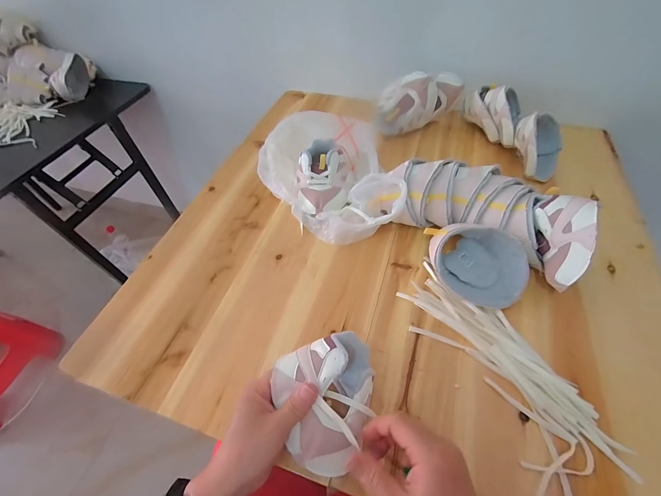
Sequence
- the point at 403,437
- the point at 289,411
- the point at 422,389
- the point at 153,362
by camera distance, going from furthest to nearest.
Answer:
the point at 153,362
the point at 422,389
the point at 289,411
the point at 403,437

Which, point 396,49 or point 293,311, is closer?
point 293,311

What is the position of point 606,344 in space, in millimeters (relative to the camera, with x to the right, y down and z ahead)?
(357, 125, 389)

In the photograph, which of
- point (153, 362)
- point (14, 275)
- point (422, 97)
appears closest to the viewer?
point (153, 362)

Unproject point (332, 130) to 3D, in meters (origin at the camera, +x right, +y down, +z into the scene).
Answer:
(0.003, -0.242, 0.619)

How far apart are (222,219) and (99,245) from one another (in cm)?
128.8

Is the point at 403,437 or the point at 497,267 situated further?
the point at 497,267

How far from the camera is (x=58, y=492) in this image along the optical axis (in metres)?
0.94

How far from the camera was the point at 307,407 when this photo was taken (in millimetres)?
285

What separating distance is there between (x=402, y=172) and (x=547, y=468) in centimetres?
39.6

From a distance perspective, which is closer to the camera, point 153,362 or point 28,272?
point 153,362

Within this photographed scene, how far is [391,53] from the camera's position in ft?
4.72

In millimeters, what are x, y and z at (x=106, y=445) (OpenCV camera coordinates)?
(-727, 639, 974)

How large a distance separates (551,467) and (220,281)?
45.8 centimetres

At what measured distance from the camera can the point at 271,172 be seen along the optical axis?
21.65 inches

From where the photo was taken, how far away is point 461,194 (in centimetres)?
44.7

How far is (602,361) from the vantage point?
14.95 inches

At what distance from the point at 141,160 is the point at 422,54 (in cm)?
127.8

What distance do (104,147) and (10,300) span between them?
95.1cm

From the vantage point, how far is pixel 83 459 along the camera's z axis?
3.285 ft

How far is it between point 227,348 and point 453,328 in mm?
302

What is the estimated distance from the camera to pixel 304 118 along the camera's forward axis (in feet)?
2.01

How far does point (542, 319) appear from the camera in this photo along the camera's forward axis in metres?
0.40
